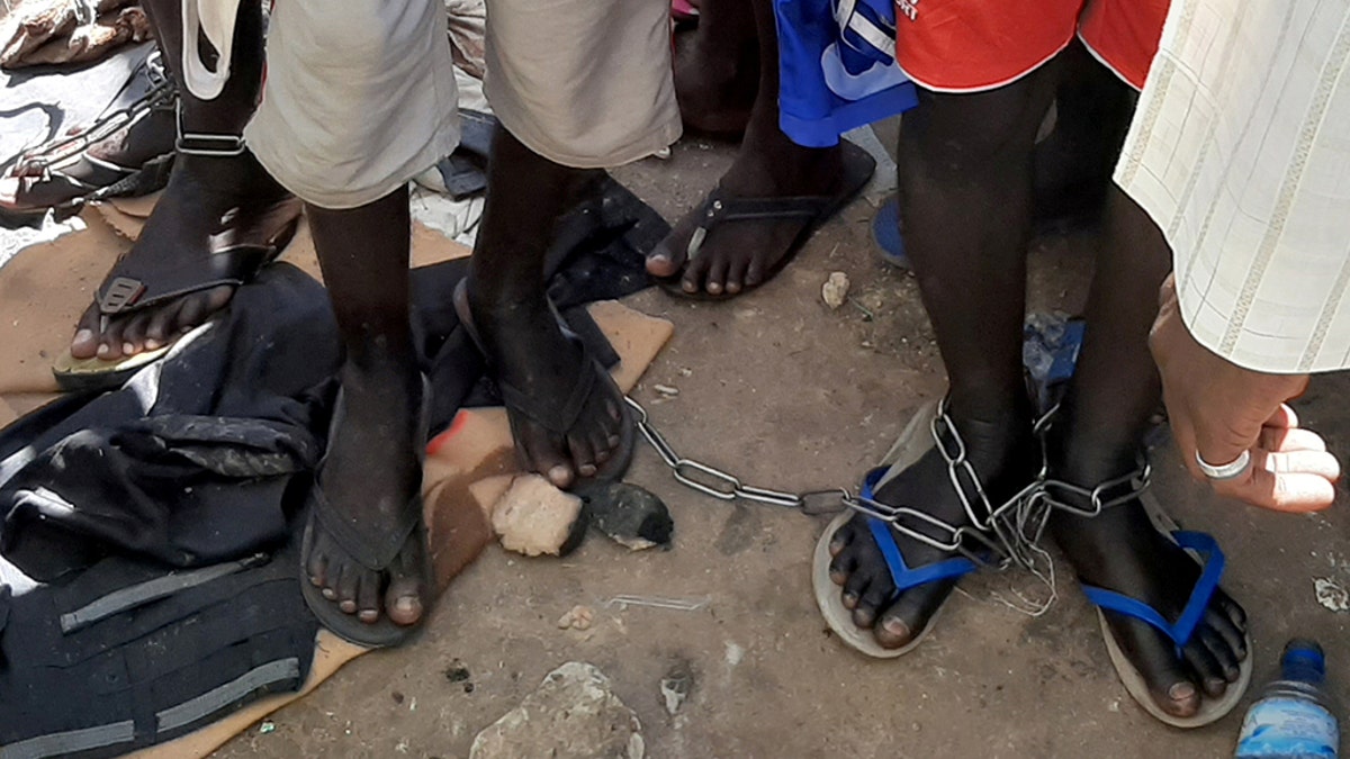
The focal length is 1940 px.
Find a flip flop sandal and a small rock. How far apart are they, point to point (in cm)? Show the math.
Flip flop sandal: pixel (367, 552), depth ~ 154.5 cm
Small rock: pixel (566, 721), depth ~ 144.7 cm
Offset in the image plane ~ 20.1 cm
Depth offset = 154.5 - 144.7 = 9.8 cm
Distance = sqrt(offset in the image plane**2 + depth offset**2) = sqrt(20.1**2 + 9.8**2) = 22.4 cm
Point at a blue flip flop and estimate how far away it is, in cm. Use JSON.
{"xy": [1172, 629], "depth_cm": 149.3}
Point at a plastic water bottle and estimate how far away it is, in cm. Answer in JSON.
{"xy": [1292, 711], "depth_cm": 145.5}
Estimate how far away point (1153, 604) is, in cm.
150.2
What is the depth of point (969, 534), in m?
1.558
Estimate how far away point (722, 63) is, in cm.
196.0
